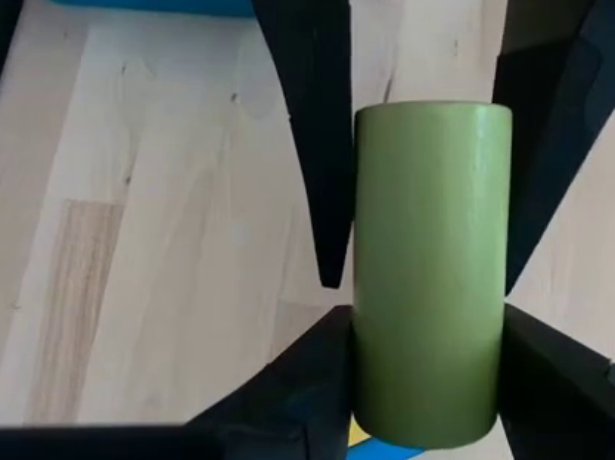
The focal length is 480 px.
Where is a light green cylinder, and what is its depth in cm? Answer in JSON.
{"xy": [434, 145], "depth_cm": 7.9}
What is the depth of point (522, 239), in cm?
9.6
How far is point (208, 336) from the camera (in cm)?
24.8
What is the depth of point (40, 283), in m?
0.26
